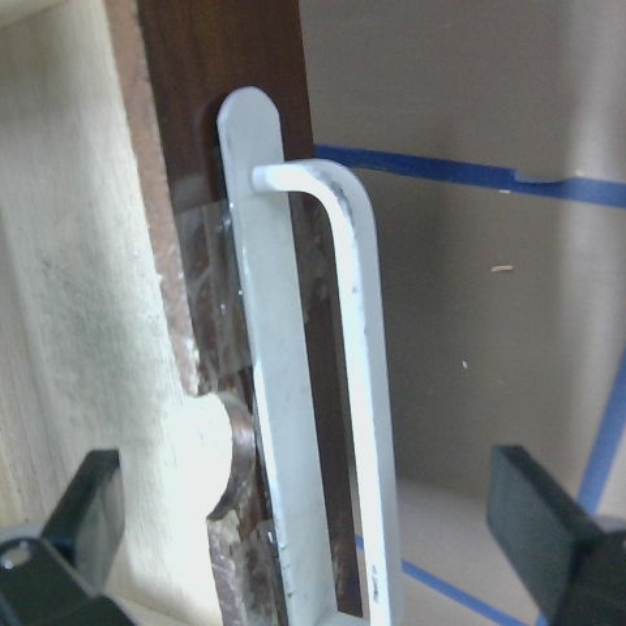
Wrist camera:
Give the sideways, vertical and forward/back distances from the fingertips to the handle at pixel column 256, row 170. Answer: left 1.3 centimeters, up 7.4 centimeters, forward 1.2 centimeters
